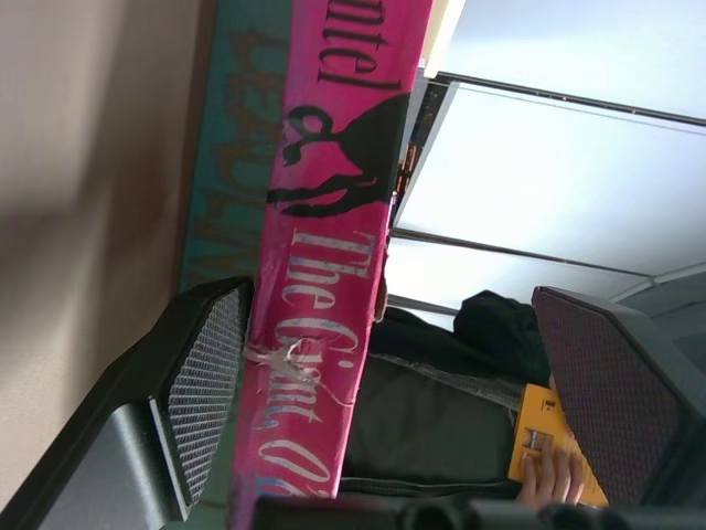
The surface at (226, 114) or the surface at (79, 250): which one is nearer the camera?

the surface at (79, 250)

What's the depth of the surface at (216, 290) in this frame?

roughly 3.4 inches

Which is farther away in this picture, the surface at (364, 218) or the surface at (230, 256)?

the surface at (230, 256)

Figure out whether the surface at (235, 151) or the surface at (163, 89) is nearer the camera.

the surface at (163, 89)

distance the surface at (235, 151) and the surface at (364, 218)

roughly 2.4 inches

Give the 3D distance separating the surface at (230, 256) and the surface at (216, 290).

roughly 2.0 inches

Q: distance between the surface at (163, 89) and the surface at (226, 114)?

roughly 0.9 inches

